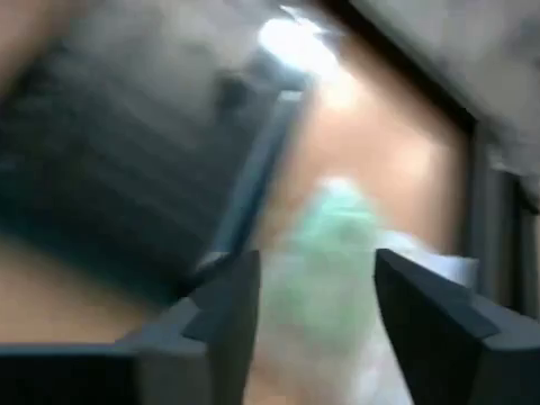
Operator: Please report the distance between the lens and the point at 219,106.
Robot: Roughly 0.167 meters.
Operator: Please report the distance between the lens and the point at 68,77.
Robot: Roughly 0.140 meters.
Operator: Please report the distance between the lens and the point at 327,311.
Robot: Roughly 0.168 meters.
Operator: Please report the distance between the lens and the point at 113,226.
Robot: Roughly 0.130 meters.
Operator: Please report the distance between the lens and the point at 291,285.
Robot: Roughly 0.163 meters.
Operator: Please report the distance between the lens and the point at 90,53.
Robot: Roughly 0.147 meters.
